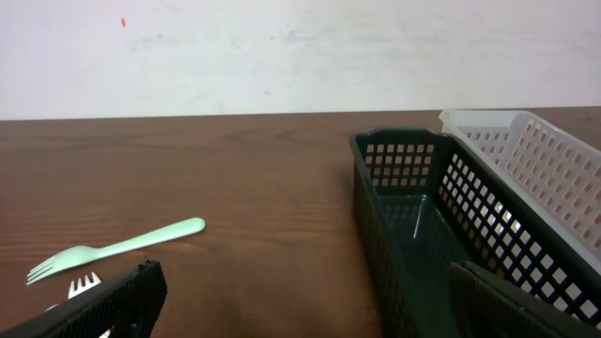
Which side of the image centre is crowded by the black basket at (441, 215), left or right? Right
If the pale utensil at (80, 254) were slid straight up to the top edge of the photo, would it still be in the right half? No
